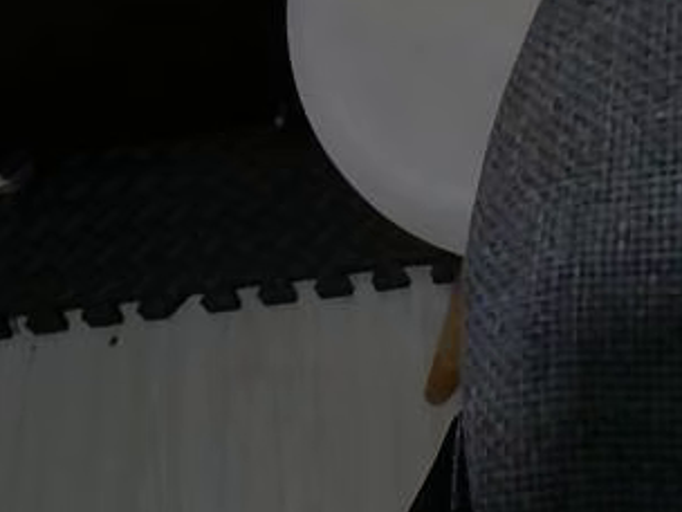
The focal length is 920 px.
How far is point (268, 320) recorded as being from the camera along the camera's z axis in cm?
87.7

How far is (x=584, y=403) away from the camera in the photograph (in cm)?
6.3

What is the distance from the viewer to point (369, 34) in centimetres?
46.2

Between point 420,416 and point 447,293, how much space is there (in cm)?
11.9

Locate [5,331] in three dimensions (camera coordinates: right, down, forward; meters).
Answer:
(-0.318, 0.074, 0.934)

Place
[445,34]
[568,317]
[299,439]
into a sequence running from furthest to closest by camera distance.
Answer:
1. [299,439]
2. [445,34]
3. [568,317]

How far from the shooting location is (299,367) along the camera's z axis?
85.0cm

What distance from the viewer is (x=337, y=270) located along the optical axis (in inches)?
34.24

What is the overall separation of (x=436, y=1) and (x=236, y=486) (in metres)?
0.51

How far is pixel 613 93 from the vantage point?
0.227ft

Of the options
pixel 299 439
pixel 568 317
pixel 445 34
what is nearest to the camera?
pixel 568 317

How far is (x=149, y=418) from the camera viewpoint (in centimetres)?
86.7

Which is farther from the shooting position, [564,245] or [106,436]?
[106,436]

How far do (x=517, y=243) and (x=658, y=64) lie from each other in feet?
0.06

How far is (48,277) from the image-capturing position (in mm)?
934

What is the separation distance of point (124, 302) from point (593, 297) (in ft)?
2.87

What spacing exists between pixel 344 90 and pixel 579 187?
0.39m

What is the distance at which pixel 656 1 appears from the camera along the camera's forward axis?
0.230 feet

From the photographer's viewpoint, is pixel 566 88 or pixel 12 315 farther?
pixel 12 315

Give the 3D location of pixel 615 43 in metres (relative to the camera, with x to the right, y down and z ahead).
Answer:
(0.022, -0.017, 0.071)

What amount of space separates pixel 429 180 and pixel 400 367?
1.429 feet

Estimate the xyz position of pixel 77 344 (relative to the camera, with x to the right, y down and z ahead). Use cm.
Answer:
(-24.7, 8.5, 91.2)

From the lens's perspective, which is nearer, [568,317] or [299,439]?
[568,317]
